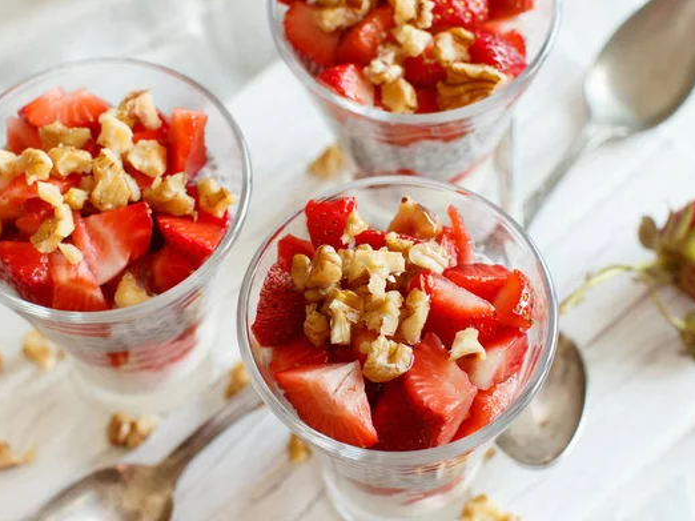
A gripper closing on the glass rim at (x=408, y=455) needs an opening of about 8 centimetres.
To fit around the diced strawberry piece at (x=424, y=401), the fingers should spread 2 centimetres.
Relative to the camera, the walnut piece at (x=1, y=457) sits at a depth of 45 centimetres.
